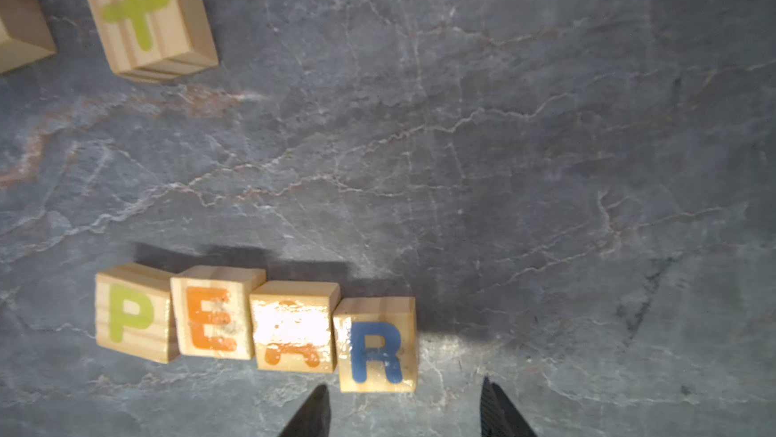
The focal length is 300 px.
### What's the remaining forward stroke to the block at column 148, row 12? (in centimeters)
Projected onto the approach axis, the distance from the fingertips to the block at column 148, row 12 comes to 4.8 centimeters.

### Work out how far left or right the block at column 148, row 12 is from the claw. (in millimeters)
To line the gripper up with the block at column 148, row 12, it needs to move 80 millimeters to the left.

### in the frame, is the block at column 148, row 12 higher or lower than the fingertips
In the frame, the block at column 148, row 12 appears higher than the fingertips.

